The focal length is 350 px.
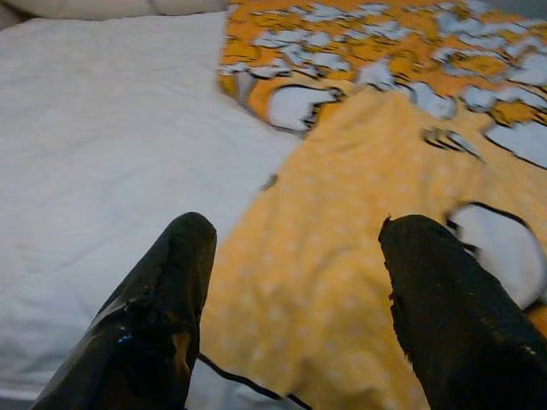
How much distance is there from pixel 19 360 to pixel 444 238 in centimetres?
41.1

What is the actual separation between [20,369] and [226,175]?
0.971ft

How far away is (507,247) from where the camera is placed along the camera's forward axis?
0.323m

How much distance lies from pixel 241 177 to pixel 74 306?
0.771 ft

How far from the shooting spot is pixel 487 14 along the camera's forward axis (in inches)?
40.80

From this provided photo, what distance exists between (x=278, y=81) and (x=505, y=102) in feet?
1.205

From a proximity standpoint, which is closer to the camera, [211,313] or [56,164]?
[211,313]

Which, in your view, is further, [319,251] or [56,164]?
[56,164]

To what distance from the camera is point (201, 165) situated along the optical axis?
0.478 meters

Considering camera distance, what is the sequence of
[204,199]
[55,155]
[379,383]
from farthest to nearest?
1. [55,155]
2. [204,199]
3. [379,383]

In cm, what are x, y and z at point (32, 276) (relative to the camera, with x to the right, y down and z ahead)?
(-24.9, 7.7, 35.6)

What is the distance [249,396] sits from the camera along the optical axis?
1.026 ft

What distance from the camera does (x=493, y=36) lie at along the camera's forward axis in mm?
861

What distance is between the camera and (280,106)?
0.552 metres

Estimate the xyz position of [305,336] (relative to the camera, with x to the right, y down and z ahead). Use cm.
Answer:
(2.8, 12.0, 30.6)

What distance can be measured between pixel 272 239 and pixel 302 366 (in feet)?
0.388

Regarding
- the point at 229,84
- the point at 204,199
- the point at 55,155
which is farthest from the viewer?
the point at 229,84

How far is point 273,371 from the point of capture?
0.309m

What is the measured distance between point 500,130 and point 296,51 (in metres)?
0.474

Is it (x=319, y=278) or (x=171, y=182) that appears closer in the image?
(x=319, y=278)

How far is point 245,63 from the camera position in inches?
29.33

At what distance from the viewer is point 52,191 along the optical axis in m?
0.442

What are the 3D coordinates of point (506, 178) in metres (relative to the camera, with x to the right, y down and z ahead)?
(0.284, -0.029, 0.420)
